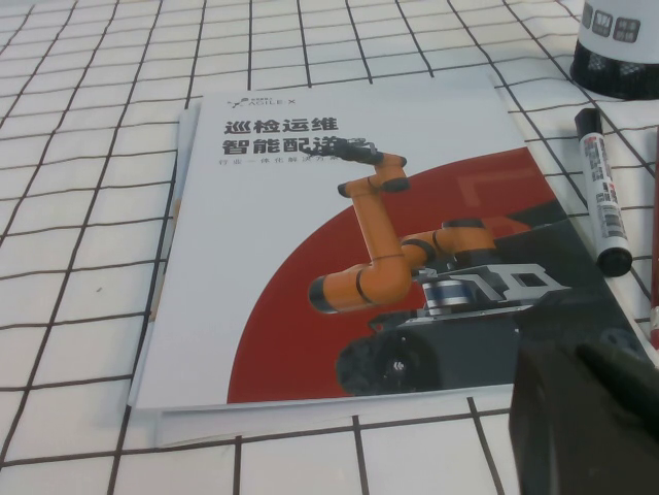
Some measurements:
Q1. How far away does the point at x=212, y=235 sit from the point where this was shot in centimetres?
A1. It's 34 cm away.

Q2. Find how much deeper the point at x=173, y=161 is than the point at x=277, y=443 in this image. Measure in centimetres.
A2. 17 cm farther.

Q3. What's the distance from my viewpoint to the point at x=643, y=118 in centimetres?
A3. Close to 41 cm.

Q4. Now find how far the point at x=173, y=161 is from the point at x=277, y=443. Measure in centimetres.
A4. Just about 24 cm.

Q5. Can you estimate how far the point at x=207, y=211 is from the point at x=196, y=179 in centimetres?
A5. Close to 4 cm.

